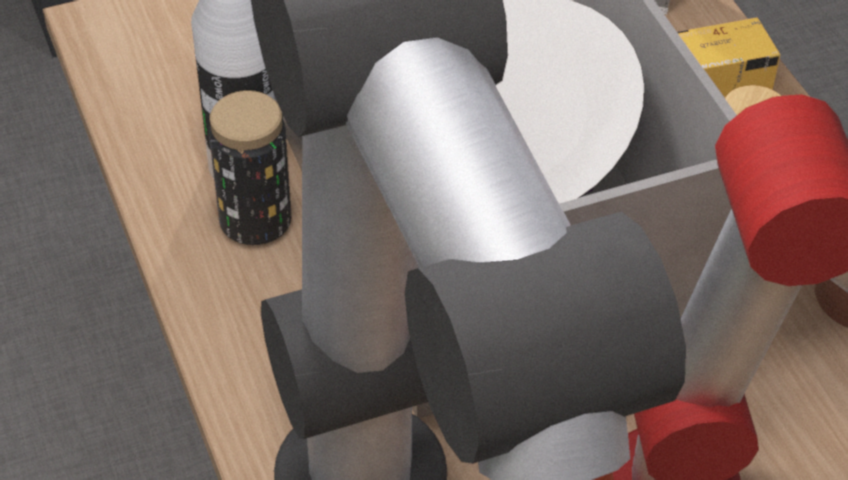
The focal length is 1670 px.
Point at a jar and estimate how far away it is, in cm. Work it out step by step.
Pixel: (250, 167)
Edge pixels: (213, 170), (287, 165)
Size in pixels = √((287 − 213)² + (170 − 165)²) = 74 px
True size ≈ 6.7 cm
Depth = focal length × true size ÷ size in pixels = 1670 × 6.7 ÷ 74 = 151.2 cm
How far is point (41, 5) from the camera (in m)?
2.971
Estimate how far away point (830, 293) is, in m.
1.508
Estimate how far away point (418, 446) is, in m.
1.382
